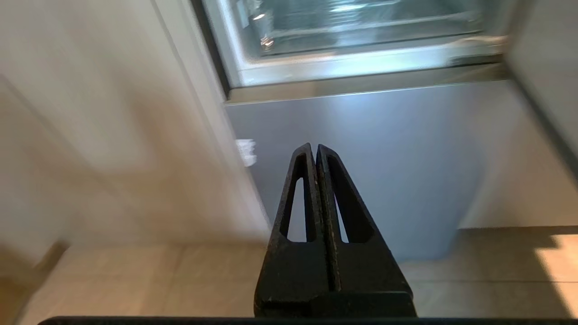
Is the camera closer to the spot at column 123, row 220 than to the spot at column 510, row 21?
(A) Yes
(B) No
B
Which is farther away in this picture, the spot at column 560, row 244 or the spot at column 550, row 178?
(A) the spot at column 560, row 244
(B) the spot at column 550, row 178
A
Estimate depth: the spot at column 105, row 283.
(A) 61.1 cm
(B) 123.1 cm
B
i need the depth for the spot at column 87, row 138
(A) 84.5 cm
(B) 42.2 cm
A
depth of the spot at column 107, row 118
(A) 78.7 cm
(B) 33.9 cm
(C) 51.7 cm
A
